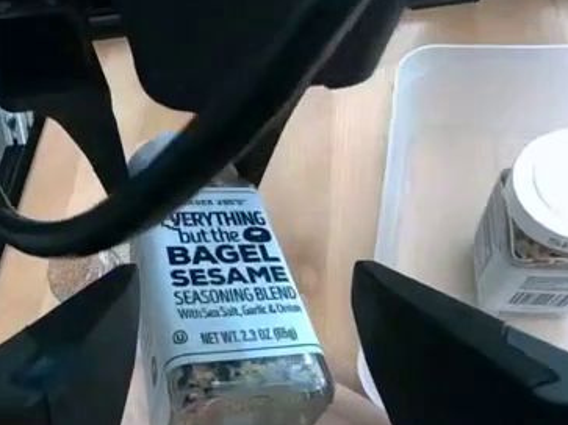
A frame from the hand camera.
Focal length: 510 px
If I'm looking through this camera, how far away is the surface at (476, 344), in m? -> 0.074
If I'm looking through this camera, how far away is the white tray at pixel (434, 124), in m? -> 0.334
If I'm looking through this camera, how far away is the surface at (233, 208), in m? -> 0.165
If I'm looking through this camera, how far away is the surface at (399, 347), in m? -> 0.091
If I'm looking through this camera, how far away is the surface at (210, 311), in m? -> 0.134
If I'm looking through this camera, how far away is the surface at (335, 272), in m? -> 0.303
